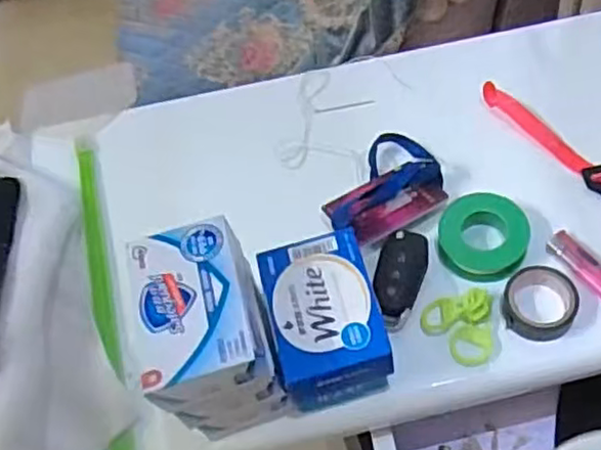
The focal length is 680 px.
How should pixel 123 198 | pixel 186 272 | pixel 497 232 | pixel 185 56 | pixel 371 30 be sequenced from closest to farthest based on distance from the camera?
pixel 186 272
pixel 497 232
pixel 123 198
pixel 371 30
pixel 185 56

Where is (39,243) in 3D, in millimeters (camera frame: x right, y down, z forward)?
(-194, 14, 539)

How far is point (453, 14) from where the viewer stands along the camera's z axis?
137.5 cm

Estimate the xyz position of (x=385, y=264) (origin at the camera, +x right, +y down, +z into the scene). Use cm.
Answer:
(6.2, 2.9, 49.5)

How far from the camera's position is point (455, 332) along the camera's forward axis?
1.528 feet

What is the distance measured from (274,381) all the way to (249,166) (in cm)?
22.9

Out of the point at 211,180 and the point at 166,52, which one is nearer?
the point at 211,180

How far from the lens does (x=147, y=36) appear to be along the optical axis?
1.57 metres

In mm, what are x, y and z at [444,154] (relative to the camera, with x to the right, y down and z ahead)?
(121, -59, 563)

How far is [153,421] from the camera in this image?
475 mm

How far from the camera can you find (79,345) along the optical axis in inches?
20.92

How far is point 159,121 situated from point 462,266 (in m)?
0.29

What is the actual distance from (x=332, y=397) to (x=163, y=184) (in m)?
0.24

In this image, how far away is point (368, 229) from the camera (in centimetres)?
51.0

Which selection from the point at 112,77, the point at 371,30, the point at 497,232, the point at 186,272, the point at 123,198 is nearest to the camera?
the point at 186,272

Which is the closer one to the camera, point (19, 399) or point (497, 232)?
point (19, 399)

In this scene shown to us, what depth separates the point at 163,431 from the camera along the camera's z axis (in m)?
0.47

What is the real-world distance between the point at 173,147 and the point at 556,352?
349 mm

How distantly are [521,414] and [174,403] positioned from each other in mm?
311

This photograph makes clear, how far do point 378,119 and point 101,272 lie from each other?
0.849 ft

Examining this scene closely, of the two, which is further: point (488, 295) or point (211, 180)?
point (211, 180)

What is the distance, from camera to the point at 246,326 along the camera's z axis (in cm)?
37.9

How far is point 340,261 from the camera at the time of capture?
0.44m
